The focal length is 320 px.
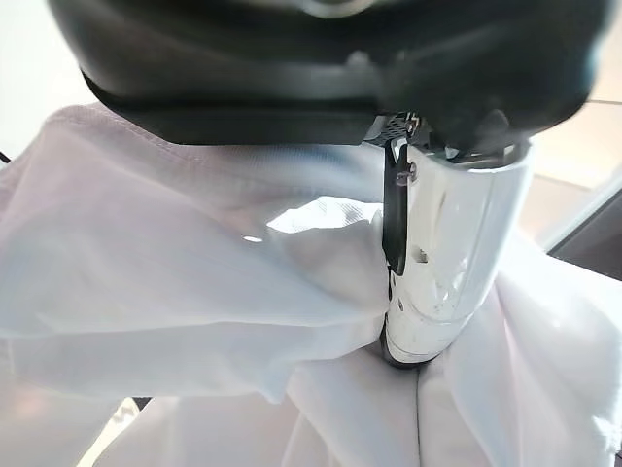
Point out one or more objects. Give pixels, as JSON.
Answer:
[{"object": "cloth", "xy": [193, 292]}]

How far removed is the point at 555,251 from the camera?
367 mm
